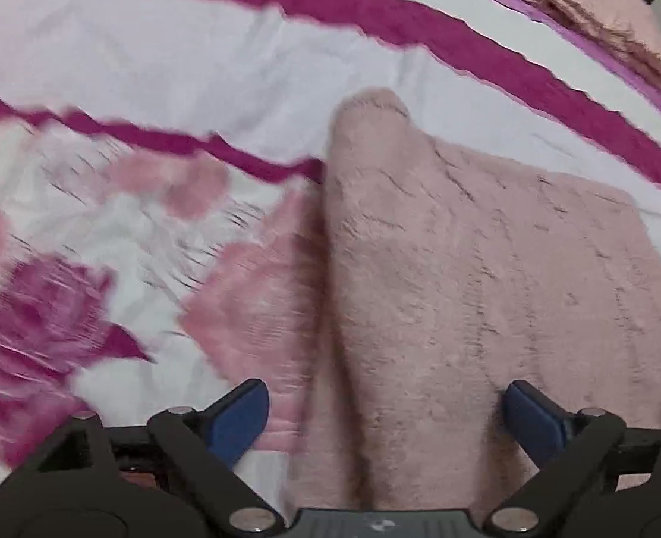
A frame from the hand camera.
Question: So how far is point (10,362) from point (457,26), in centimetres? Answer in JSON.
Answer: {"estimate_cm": 56.3}

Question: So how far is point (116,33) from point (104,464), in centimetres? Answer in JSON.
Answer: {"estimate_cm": 30.3}

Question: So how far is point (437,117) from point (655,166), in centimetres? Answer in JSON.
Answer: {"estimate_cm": 40.6}

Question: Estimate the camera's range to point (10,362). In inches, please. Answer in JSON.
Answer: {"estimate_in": 5.1}

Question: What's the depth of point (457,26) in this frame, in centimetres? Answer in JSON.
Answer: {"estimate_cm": 48.7}

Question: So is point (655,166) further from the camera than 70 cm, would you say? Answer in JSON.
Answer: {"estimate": false}

